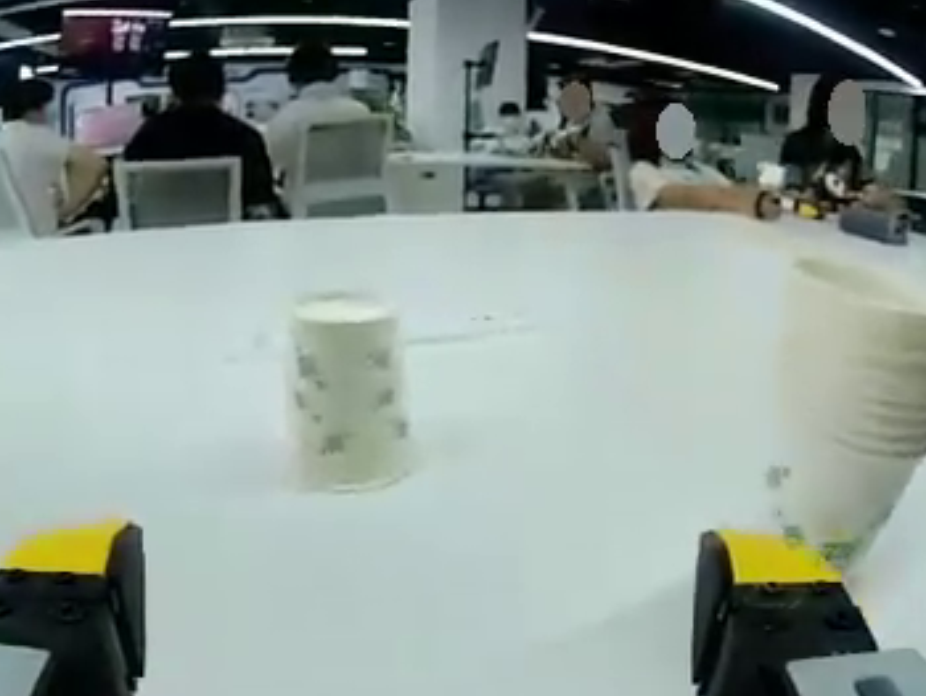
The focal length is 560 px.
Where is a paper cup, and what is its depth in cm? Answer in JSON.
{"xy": [347, 353], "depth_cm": 24.4}
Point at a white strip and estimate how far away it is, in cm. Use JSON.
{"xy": [853, 43], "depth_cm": 422.6}
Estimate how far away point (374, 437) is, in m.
0.26
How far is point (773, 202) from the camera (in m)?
1.20
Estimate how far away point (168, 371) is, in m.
0.37
